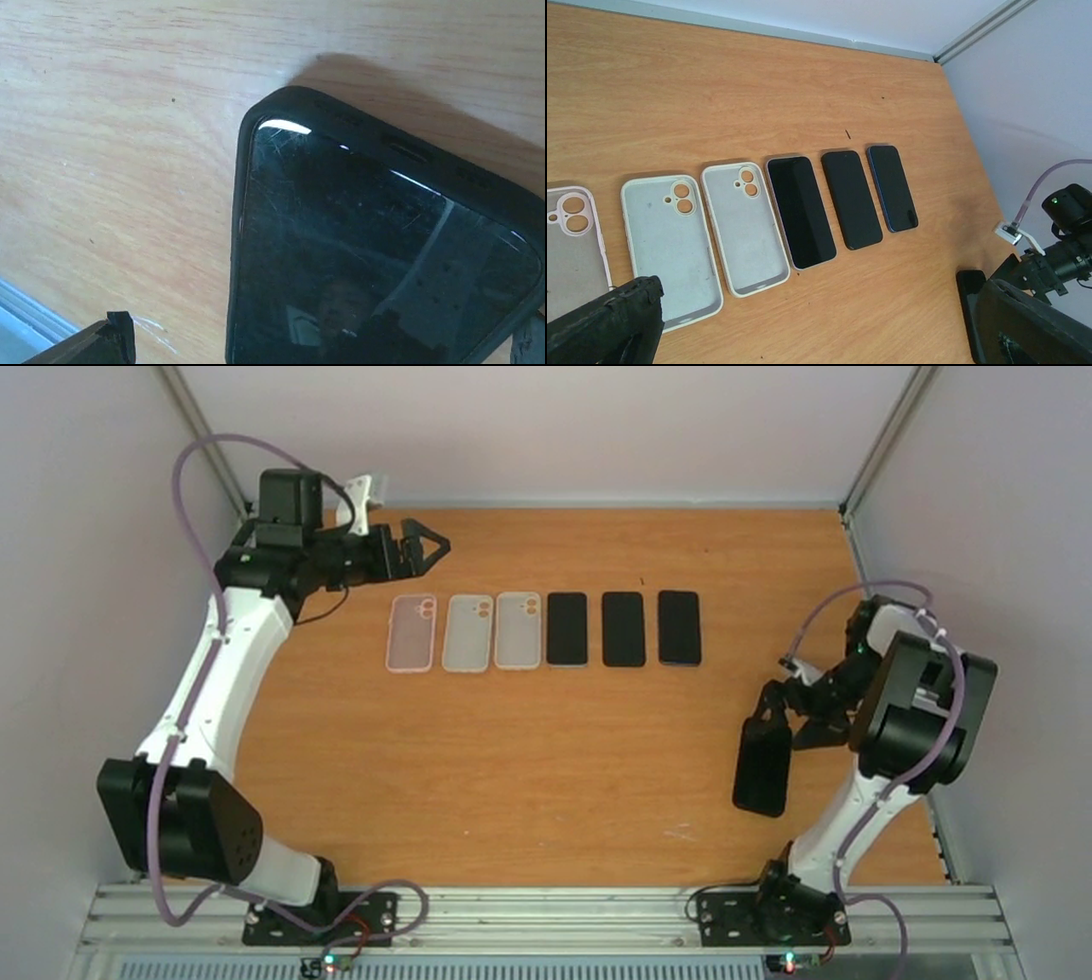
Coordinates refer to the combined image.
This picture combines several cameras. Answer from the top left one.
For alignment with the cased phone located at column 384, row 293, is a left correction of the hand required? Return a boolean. false
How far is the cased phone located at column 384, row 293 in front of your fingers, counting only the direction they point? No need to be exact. 1cm
